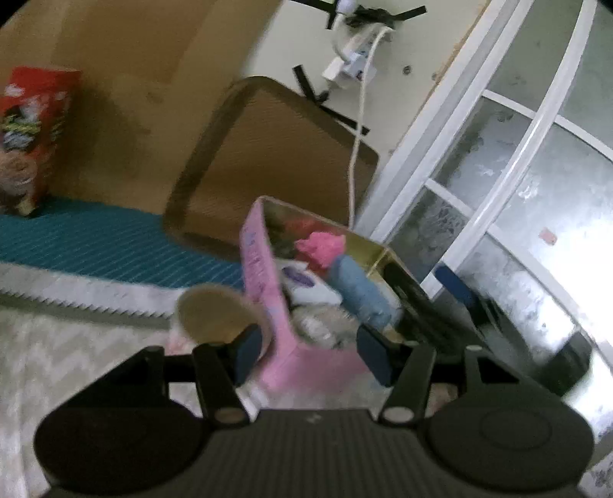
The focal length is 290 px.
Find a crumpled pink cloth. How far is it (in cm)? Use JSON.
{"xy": [322, 249], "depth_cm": 46.7}
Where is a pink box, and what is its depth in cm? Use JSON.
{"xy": [268, 306], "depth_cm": 28.0}
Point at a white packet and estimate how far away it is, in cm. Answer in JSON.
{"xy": [307, 285], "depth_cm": 37.6}
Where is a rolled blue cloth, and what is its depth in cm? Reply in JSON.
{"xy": [363, 291], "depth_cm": 41.6}
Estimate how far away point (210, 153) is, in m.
0.405
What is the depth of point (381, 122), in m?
0.543
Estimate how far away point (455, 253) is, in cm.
49.0
